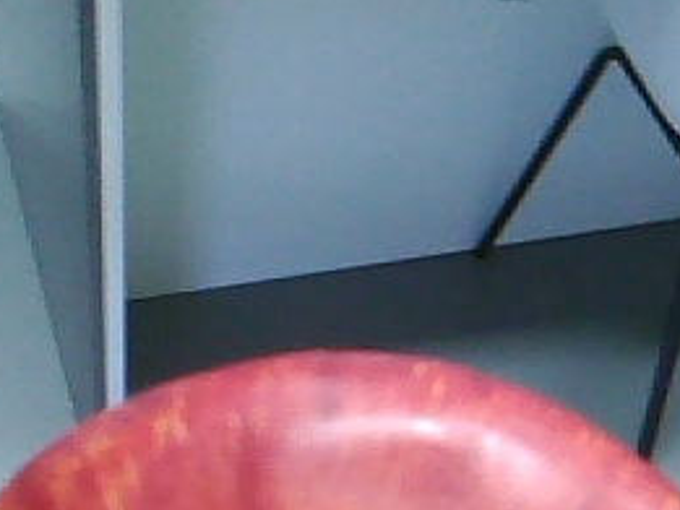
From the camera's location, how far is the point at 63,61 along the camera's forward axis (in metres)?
1.24

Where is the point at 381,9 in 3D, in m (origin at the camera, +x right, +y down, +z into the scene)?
(0.050, -0.295, 1.563)

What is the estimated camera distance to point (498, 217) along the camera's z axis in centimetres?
187.9

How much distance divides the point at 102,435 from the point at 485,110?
5.442 ft

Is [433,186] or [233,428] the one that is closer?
[233,428]

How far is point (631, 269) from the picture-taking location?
195.7cm

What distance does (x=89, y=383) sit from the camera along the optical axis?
4.752 ft

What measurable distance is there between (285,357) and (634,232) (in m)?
1.97

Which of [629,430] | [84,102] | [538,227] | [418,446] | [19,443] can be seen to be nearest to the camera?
[418,446]

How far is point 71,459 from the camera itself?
9.9 centimetres

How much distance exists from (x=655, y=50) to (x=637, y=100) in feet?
1.41

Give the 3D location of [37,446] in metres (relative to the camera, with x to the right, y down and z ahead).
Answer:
(-0.371, 0.236, 1.569)

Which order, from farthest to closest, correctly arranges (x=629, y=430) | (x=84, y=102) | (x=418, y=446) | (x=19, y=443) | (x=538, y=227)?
(x=538, y=227)
(x=629, y=430)
(x=19, y=443)
(x=84, y=102)
(x=418, y=446)

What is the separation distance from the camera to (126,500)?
0.09 metres

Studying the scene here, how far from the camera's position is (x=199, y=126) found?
63.28 inches

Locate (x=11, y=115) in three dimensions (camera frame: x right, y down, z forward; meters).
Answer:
(-0.443, -0.187, 1.756)

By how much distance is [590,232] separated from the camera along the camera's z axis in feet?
6.55

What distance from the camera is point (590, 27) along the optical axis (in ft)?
5.53

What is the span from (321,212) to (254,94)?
244mm

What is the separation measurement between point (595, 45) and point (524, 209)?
296 mm

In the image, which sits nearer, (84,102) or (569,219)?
(84,102)

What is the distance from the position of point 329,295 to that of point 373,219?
0.12m
